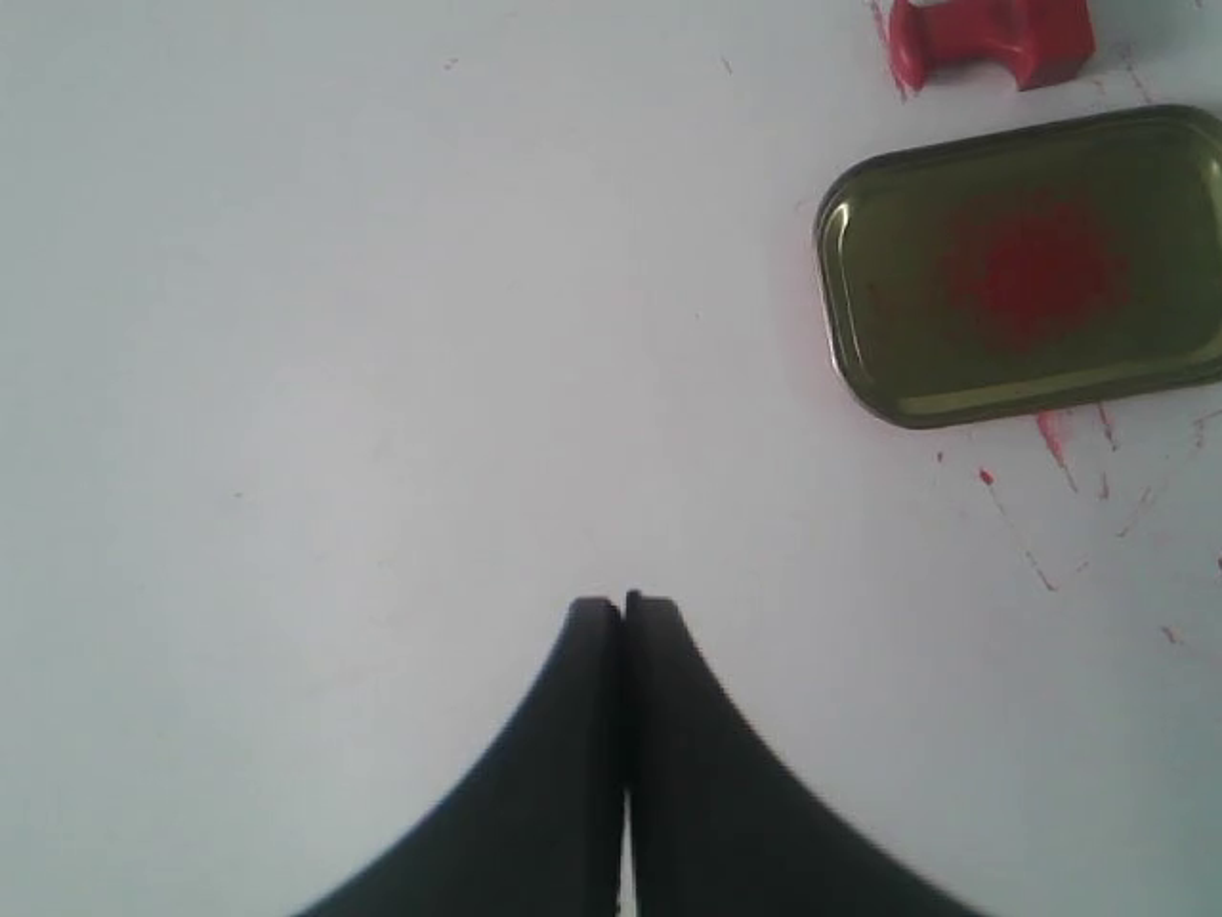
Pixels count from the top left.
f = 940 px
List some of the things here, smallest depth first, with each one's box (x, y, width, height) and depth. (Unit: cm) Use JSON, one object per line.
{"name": "red plastic object", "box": [890, 0, 206, 90], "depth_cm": 27.9}
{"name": "green metal tray", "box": [815, 107, 407, 321], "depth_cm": 29.5}

